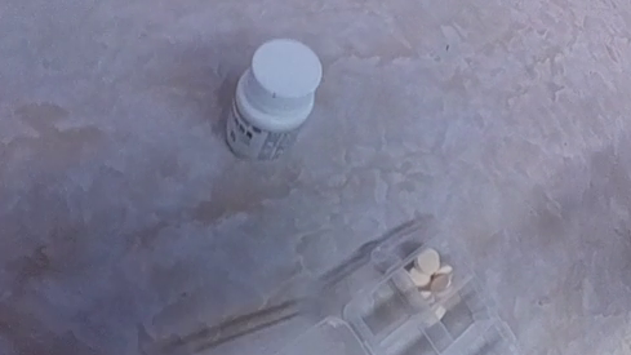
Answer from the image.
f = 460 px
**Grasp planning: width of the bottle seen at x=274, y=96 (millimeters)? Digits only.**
32

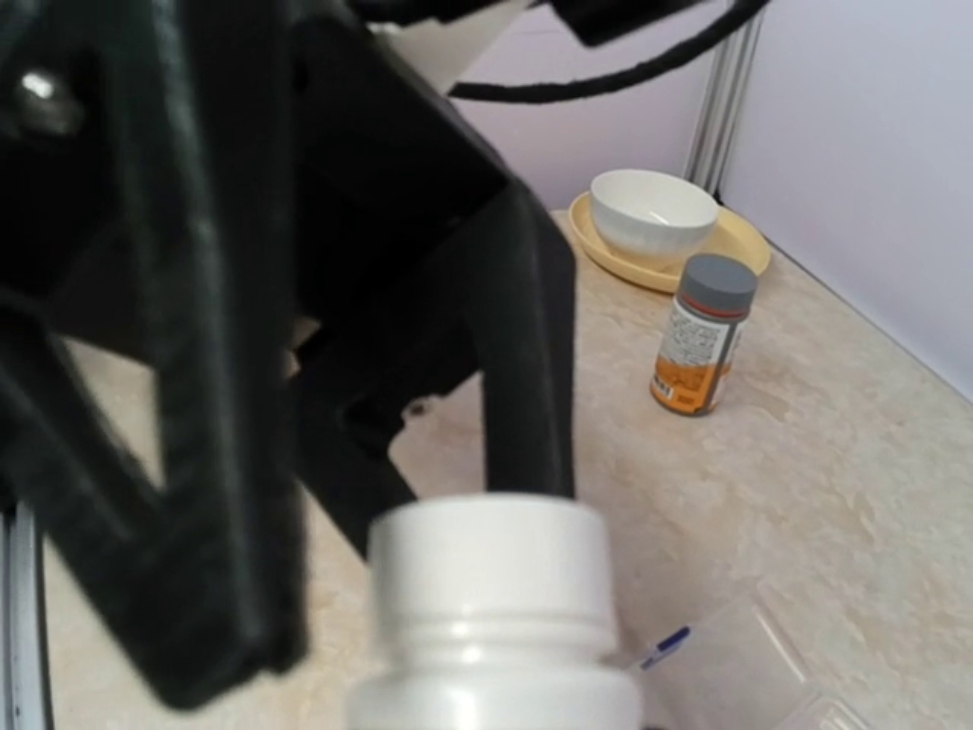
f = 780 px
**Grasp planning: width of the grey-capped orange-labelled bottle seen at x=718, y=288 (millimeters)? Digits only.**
48

